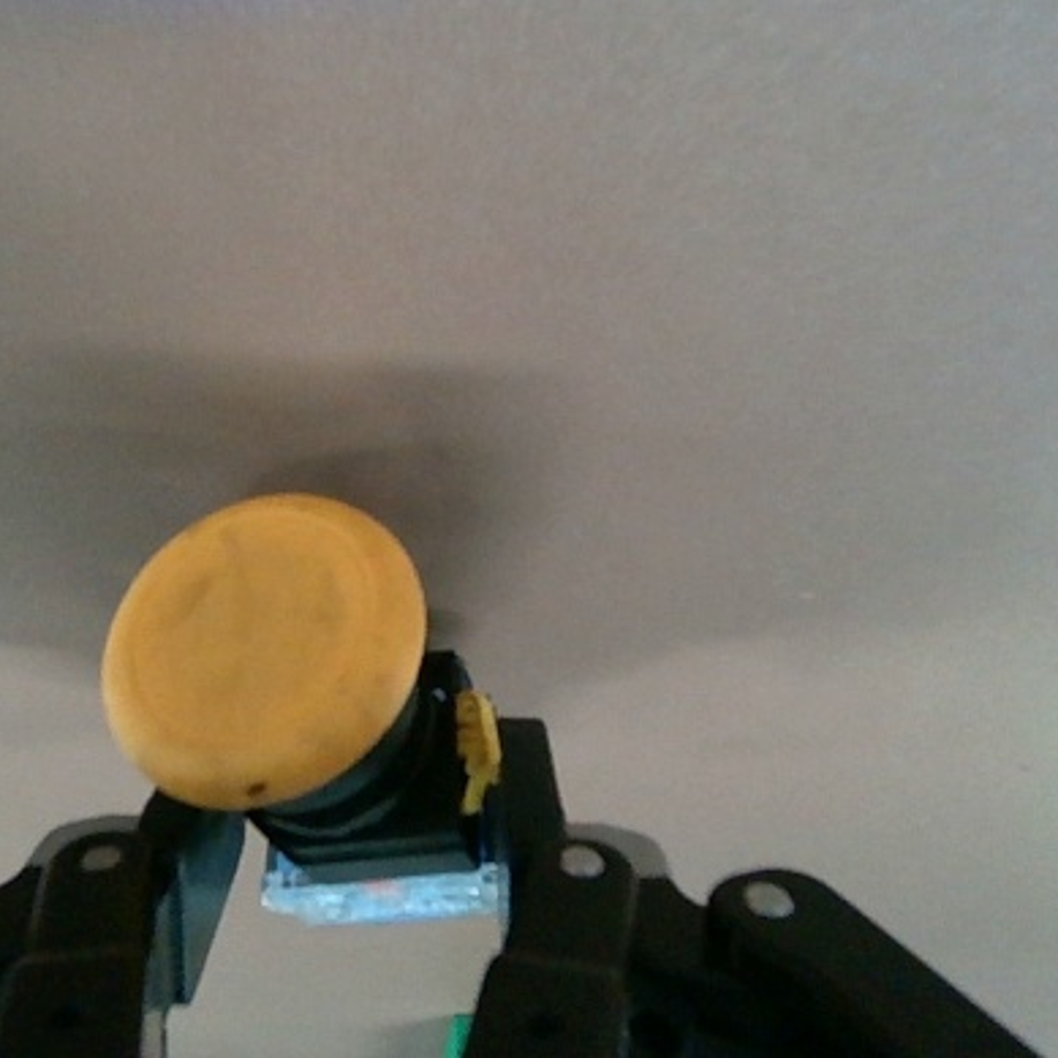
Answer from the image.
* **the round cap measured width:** 38mm
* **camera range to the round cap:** 113mm
